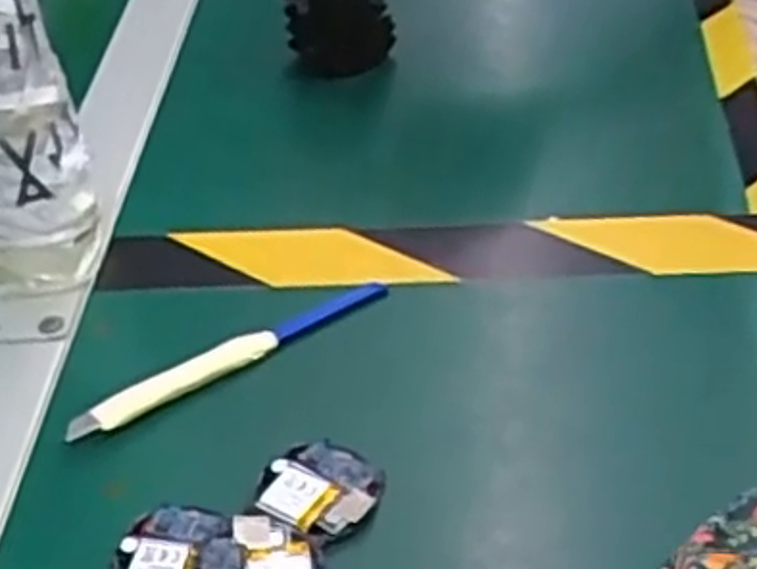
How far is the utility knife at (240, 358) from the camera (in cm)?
45.1
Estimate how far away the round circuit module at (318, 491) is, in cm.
40.2
